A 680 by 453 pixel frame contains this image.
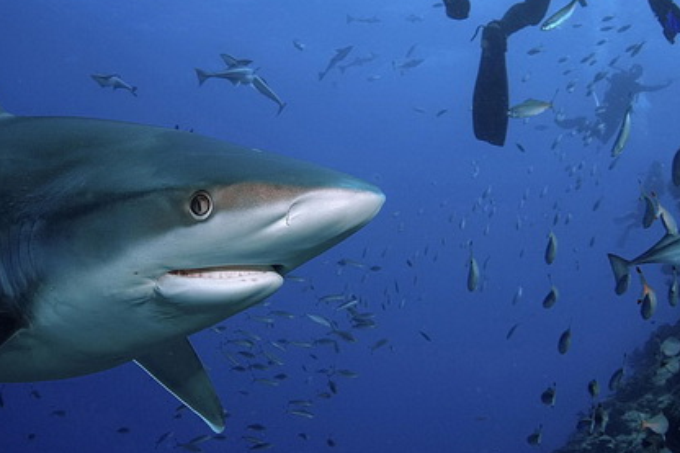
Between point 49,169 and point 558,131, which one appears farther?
point 558,131

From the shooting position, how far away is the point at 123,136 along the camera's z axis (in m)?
2.29

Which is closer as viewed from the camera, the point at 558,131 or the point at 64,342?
the point at 64,342

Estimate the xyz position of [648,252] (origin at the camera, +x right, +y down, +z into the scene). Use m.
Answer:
(2.66, 0.21, 5.55)

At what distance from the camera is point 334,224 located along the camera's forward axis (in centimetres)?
170

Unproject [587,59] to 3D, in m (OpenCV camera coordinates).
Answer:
(8.02, -5.52, 20.05)

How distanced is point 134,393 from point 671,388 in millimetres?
46290

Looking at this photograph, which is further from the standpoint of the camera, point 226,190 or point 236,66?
point 236,66

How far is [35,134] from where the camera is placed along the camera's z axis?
246 cm

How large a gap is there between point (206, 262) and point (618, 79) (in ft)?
90.2

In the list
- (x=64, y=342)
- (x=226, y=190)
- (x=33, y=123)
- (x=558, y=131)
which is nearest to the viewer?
(x=226, y=190)

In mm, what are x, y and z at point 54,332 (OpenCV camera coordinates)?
(-1059, 395, 2107)

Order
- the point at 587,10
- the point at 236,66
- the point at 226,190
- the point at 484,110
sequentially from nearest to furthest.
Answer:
the point at 226,190
the point at 484,110
the point at 236,66
the point at 587,10

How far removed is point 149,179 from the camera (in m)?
1.85

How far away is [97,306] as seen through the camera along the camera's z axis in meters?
1.96

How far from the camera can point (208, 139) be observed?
235cm

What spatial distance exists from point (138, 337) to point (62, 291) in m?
0.32

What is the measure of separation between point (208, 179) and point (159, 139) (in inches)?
23.9

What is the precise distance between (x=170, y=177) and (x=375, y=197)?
25.5 inches

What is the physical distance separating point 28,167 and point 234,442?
6208cm

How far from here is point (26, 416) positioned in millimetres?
52519

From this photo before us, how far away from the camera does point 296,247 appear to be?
1.74m

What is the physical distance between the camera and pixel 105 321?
6.61 feet
